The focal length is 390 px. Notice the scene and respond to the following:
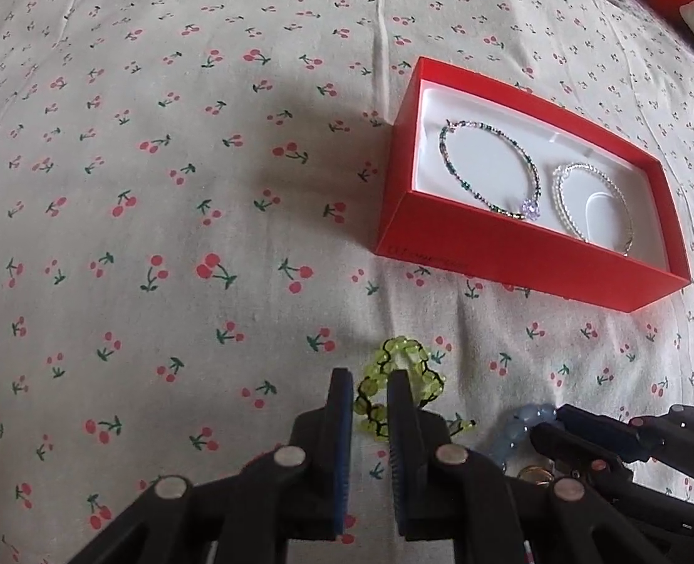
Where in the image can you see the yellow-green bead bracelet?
(431, 385)

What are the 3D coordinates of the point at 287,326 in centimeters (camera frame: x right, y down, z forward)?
(-2.6, 2.0, 16.8)

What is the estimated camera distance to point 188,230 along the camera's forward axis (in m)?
0.173

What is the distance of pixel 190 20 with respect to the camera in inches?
9.00

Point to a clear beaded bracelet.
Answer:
(590, 198)

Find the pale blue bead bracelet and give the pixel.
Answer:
(516,429)

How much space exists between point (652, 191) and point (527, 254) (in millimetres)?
131

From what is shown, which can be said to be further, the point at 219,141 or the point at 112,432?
the point at 219,141

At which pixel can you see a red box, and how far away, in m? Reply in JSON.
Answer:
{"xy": [516, 266], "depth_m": 0.179}

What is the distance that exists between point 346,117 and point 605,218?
0.167 metres

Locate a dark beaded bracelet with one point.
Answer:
(487, 167)

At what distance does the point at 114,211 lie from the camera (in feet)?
0.563

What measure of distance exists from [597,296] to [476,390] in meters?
0.097

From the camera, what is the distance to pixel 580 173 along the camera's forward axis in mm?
194

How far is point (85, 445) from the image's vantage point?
0.437ft

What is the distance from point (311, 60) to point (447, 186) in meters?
0.140

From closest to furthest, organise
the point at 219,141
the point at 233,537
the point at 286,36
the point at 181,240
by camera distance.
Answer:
the point at 233,537
the point at 181,240
the point at 219,141
the point at 286,36

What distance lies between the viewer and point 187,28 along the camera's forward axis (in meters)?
0.224

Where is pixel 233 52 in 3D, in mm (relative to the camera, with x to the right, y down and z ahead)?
(-78, -153, 218)

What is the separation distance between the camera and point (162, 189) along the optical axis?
0.180 m

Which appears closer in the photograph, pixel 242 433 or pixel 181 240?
pixel 242 433

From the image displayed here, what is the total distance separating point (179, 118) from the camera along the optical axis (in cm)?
19.9
